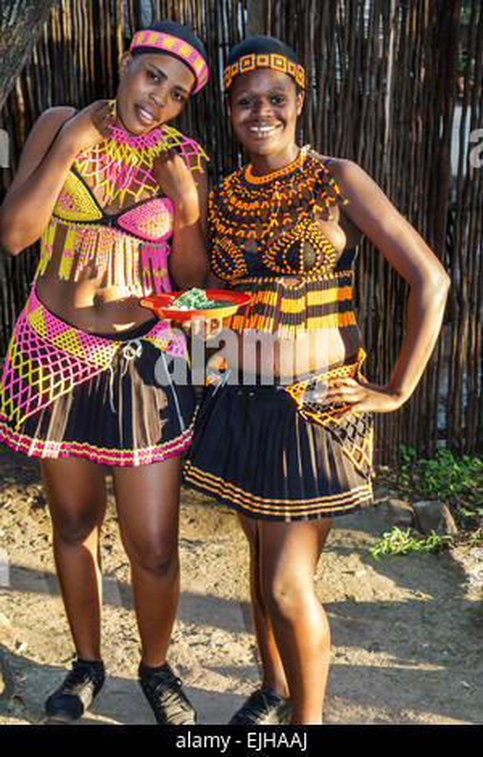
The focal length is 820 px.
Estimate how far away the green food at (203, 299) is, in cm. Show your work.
Edge pixels: (168, 305), (236, 303)
Actual size ≈ 19.2 cm
Size in the image = √((236 − 168)² + (305 − 303)²) = 68 px
Distance = focal length × actual size / size in the image = 820 × 19.2 / 68 = 231.5 cm
